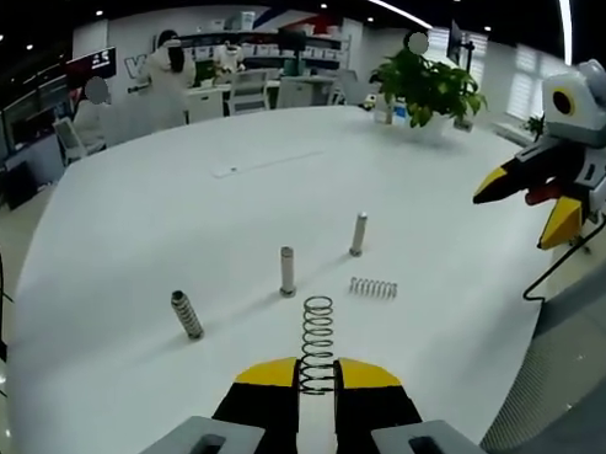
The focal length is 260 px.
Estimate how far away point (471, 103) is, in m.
0.690
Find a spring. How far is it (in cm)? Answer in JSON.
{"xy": [365, 287], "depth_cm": 28.4}
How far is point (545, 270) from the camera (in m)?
0.325
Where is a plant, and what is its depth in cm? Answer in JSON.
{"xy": [433, 87], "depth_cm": 65.8}
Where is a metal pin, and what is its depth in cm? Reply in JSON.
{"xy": [362, 215], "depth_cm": 29.7}
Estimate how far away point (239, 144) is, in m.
0.666
